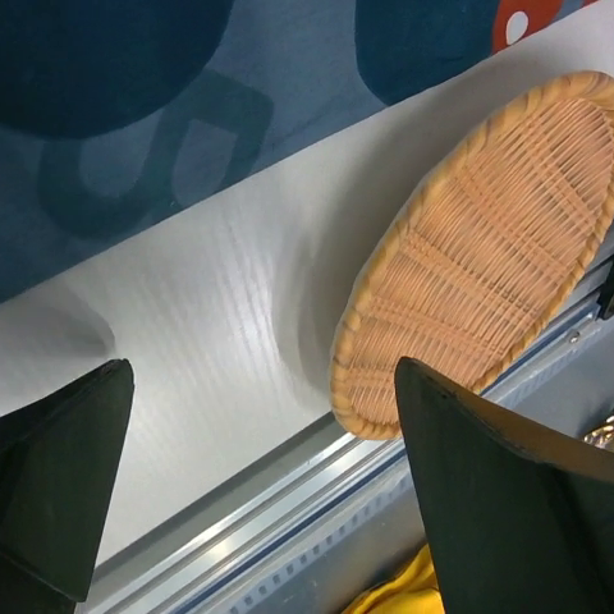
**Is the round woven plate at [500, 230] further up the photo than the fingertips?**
Yes.

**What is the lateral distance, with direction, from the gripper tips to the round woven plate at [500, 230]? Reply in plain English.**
I'd say 10.8cm to the right.

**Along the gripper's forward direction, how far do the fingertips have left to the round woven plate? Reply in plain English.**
Still 9.1cm.

